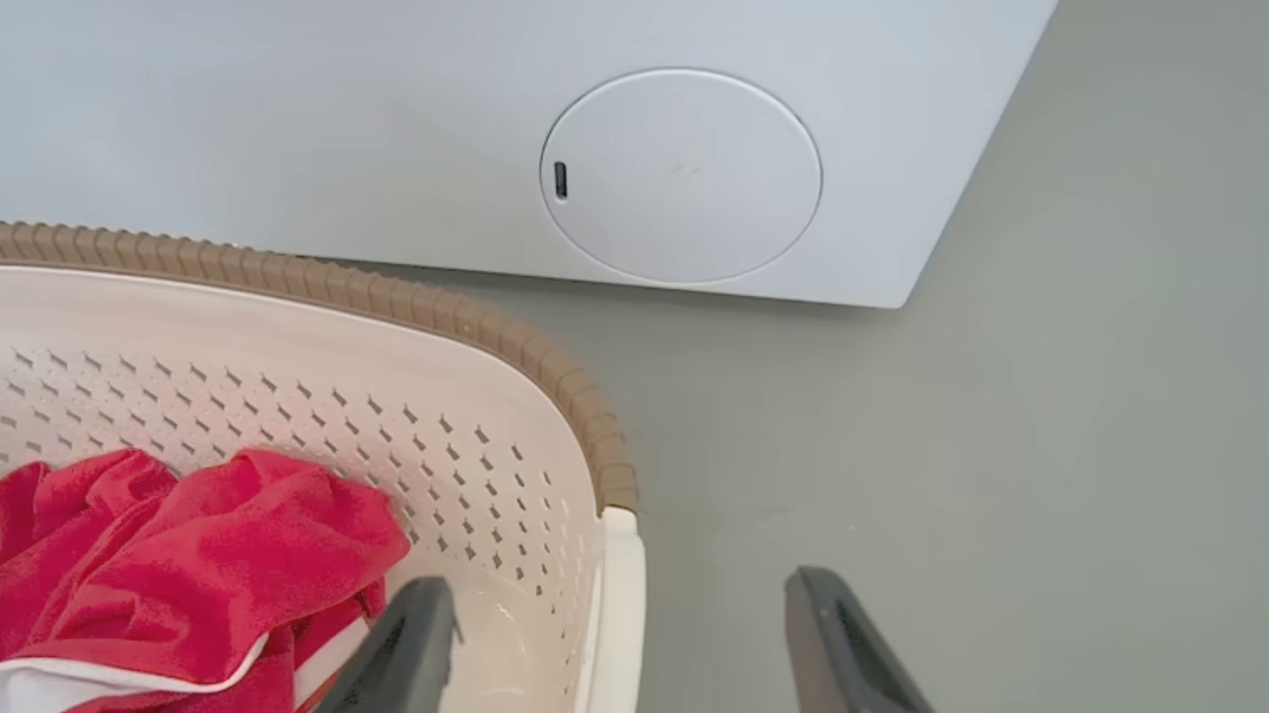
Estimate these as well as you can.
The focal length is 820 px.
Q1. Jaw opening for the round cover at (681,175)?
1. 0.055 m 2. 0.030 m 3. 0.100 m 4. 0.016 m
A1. 3. 0.100 m

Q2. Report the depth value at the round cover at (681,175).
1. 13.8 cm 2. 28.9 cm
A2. 2. 28.9 cm

